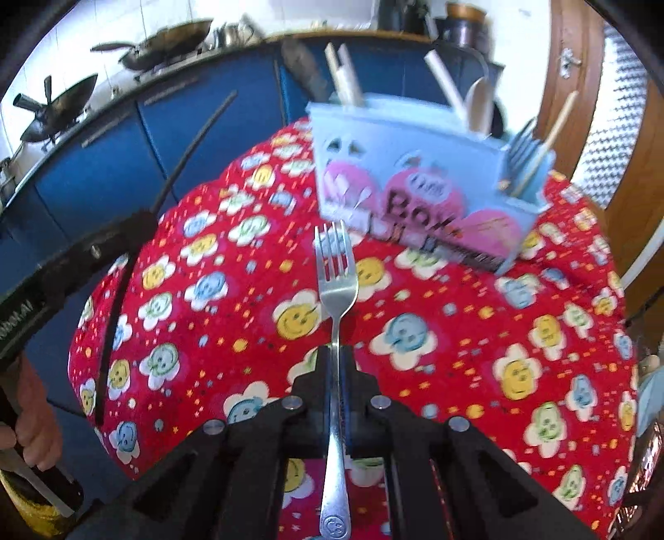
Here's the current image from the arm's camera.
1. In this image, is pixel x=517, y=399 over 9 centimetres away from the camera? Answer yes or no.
yes
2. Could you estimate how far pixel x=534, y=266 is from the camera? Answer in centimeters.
~20.5 centimetres
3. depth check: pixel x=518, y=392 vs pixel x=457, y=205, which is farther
pixel x=457, y=205
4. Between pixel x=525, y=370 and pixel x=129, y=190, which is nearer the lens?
pixel x=525, y=370
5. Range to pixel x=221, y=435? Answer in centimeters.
~6.0 centimetres
